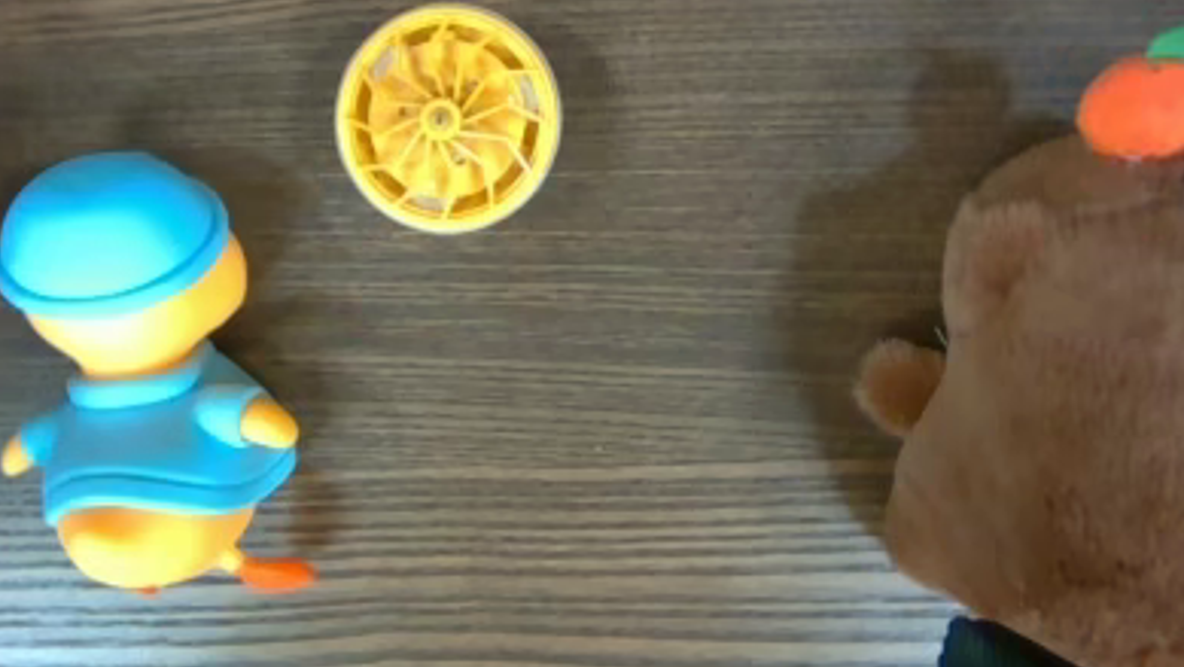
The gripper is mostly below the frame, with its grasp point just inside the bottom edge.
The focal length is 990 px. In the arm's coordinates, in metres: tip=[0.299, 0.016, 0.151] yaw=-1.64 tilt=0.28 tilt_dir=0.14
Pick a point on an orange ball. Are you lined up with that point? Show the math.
Orange ball: pixel (1152, 102)
Spot straight below the gripper: (492, 335)
Error right in the picture ≈ 0.129 m
Error up in the picture ≈ 0.058 m
Picture right, in the arm's axes = (cos(yaw), sin(yaw)) = (cos(-1.64), sin(-1.64)) = (-0.069, -0.998)
Picture up, in the arm's axes = (-sin(yaw), cos(yaw)) = (0.998, -0.069)
Move = error right · picture right + error up · picture up = 0.129 · (-0.069, -0.998) + 0.058 · (0.998, -0.069) = (0.049, -0.133) m
Goal = tip + move = (0.299, 0.016) + (0.049, -0.133) = (0.348, -0.117) m
Length of the move = √(0.049² + (-0.133)²) = 0.142 m
Lined up (within 0.02 m)? 0.142 ≥ 0.02, so no
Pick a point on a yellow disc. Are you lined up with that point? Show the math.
Yellow disc: pixel (448, 98)
Spot straight below the gripper: (492, 335)
Error right in the picture ≈ -0.009 m
Error up in the picture ≈ 0.060 m
Picture right, in the arm's axes = (cos(yaw), sin(yaw)) = (cos(-1.64), sin(-1.64)) = (-0.069, -0.998)
Picture up, in the arm's axes = (-sin(yaw), cos(yaw)) = (0.998, -0.069)
Move = error right · picture right + error up · picture up = -0.009 · (-0.069, -0.998) + 0.060 · (0.998, -0.069) = (0.061, 0.005) m
Goal = tip + move = (0.299, 0.016) + (0.061, 0.005) = (0.360, 0.021) m
Length of the move = √(0.061² + 0.005²) = 0.061 m
Lined up (within 0.02 m)? 0.061 ≥ 0.02, so no
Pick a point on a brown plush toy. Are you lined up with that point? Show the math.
Brown plush toy: pixel (1161, 504)
Spot straight below the gripper: (492, 335)
Error right in the picture ≈ 0.120 m
Error up in the picture ≈ -0.013 m
Picture right, in the arm's axes = (cos(yaw), sin(yaw)) = (cos(-1.64), sin(-1.64)) = (-0.069, -0.998)
Picture up, in the arm's axes = (-sin(yaw), cos(yaw)) = (0.998, -0.069)
Move = error right · picture right + error up · picture up = 0.120 · (-0.069, -0.998) + (-0.013) · (0.998, -0.069) = (-0.021, -0.119) m
Goal = tip + move = (0.299, 0.016) + (-0.021, -0.119) = (0.278, -0.103) m
Length of the move = √((-0.021)² + (-0.119)²) = 0.121 m
Lined up (within 0.02 m)? 0.121 ≥ 0.02, so no
